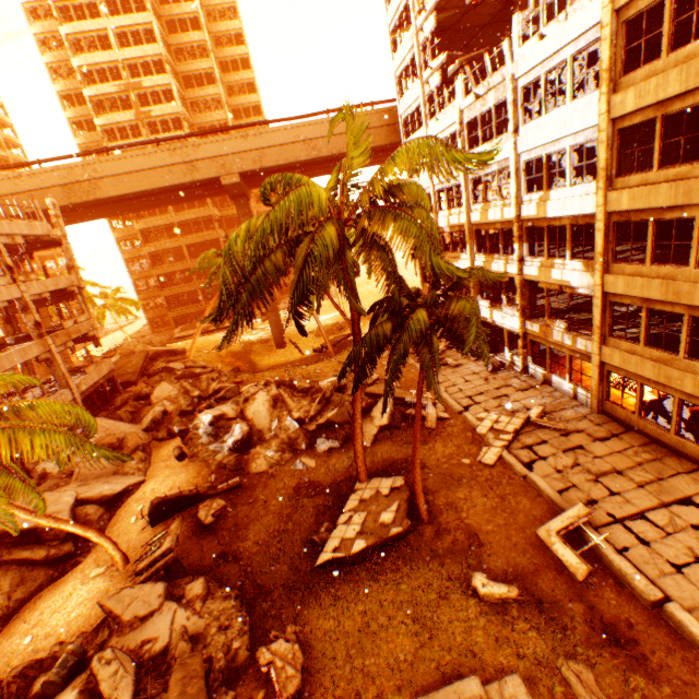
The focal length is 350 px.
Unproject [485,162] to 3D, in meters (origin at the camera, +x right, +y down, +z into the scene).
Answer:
(2.85, -3.92, 7.32)

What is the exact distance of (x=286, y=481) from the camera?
15.3 meters

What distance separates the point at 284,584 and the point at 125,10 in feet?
204

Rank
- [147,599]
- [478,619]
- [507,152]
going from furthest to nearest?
[507,152], [147,599], [478,619]

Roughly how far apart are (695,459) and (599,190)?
1010 centimetres

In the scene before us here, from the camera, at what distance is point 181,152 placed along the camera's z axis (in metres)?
29.3

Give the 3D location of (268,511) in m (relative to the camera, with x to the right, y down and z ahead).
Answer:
(-3.25, 6.48, 13.95)

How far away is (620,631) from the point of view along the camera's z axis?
8406 millimetres

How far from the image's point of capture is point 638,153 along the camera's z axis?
17.8 metres

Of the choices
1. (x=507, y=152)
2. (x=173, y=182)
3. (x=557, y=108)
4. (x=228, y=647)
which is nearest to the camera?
(x=228, y=647)

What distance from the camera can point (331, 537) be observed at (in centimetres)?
1199

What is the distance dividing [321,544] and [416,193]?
1184 centimetres

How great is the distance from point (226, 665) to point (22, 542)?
32.5 ft

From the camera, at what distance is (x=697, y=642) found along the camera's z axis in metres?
7.73

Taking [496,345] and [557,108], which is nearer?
[557,108]

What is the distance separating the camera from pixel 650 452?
13094 millimetres

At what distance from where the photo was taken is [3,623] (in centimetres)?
1142

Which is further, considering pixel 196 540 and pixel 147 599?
pixel 196 540

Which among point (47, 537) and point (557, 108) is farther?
point (557, 108)

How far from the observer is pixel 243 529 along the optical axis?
1344 centimetres

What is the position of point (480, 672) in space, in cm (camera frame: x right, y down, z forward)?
(279, 690, 747)

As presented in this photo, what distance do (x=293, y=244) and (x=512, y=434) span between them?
12.0m

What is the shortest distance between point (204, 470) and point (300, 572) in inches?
309
